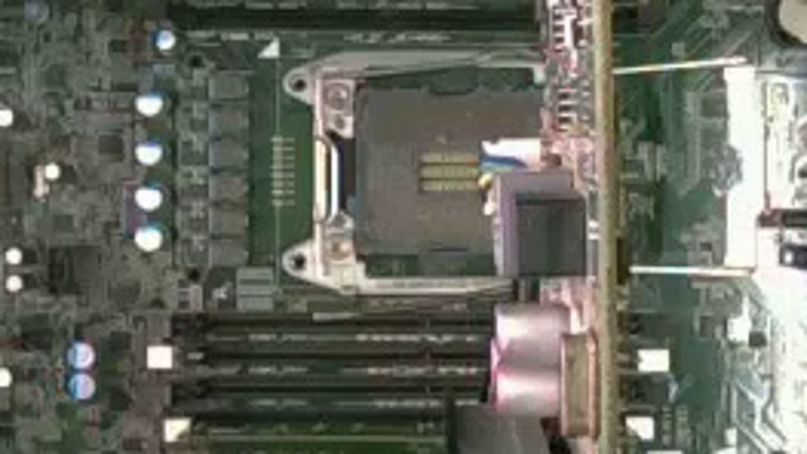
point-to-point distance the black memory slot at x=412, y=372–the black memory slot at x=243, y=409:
2.2 inches
